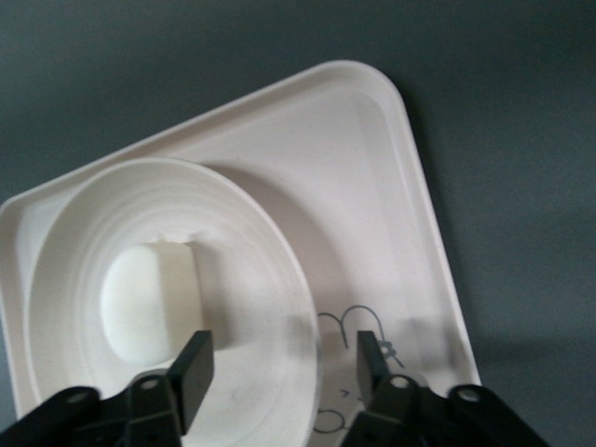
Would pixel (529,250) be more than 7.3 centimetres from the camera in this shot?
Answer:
yes
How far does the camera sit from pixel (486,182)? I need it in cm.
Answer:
about 16.3 centimetres
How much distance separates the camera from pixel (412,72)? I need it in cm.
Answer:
about 17.4 centimetres
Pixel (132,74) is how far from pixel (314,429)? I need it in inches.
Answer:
about 9.4 inches
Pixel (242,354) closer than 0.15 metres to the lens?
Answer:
no
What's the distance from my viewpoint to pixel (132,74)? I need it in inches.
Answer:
about 9.1 inches
